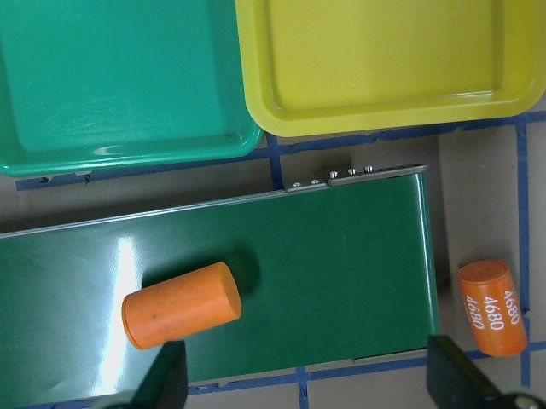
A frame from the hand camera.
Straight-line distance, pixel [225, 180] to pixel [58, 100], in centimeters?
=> Best guess: 16.8 cm.
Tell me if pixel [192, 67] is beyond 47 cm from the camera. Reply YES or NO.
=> NO
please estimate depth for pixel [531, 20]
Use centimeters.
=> The depth is 33.1 cm.
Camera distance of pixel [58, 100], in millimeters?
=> Pixel [58, 100] sits about 362 mm away.
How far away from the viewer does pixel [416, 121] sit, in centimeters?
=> Depth: 34.3 cm.
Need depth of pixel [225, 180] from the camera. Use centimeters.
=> Pixel [225, 180] sits about 37.9 cm away.
